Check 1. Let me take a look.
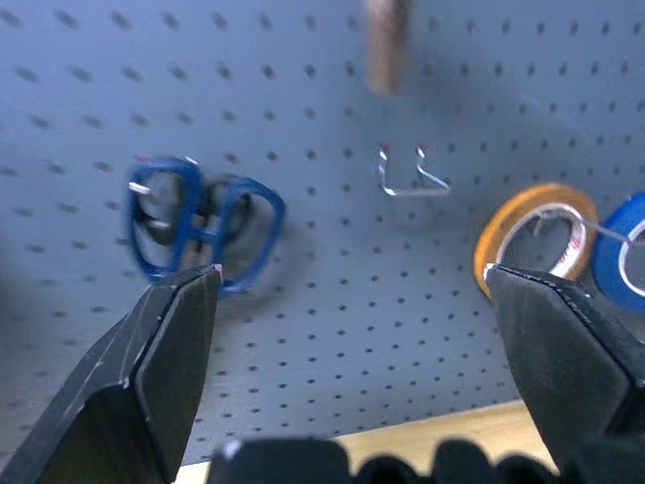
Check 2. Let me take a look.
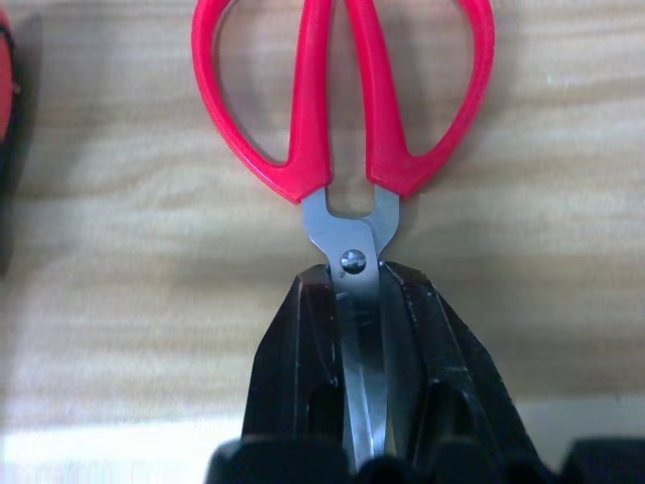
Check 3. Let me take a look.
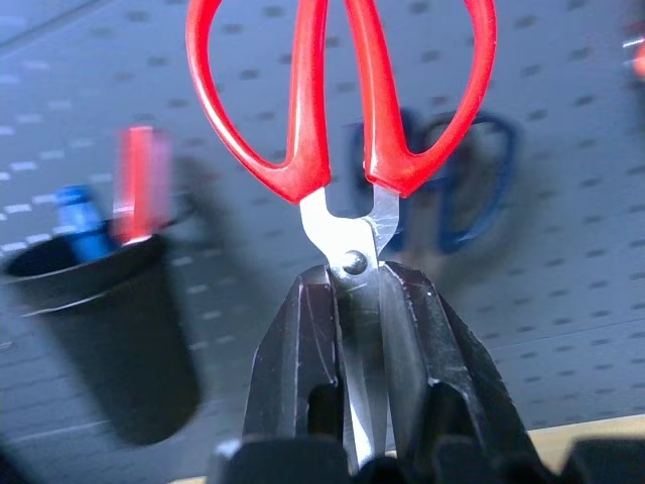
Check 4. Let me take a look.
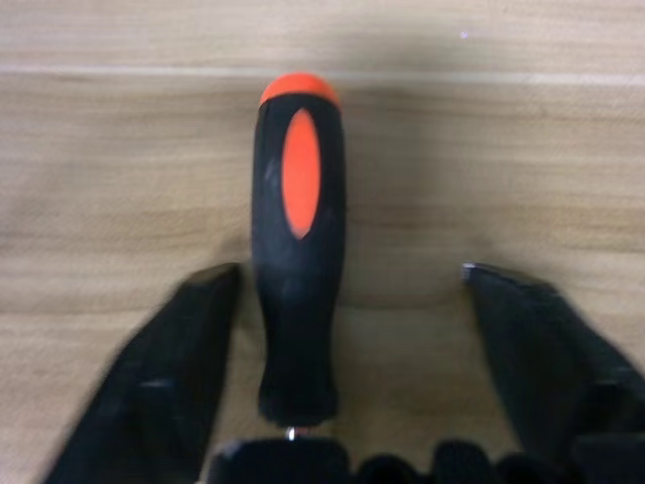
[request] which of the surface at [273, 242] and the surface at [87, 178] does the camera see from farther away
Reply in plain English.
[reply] The surface at [87, 178], it's more distant.
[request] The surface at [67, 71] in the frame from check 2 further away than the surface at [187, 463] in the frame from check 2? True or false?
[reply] true
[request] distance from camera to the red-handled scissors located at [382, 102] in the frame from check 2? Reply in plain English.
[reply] Depth: 11.2 cm.
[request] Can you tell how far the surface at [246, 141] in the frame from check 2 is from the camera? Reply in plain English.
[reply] I'd say 11.5 cm.
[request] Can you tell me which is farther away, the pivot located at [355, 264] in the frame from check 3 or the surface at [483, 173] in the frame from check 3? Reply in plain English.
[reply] The surface at [483, 173] in the frame from check 3 is farther.
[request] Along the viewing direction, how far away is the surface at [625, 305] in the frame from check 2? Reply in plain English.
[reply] It's roughly 10.5 cm from the lens.
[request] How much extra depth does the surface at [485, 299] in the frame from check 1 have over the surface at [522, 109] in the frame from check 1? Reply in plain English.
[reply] I'd say 7.1 cm.
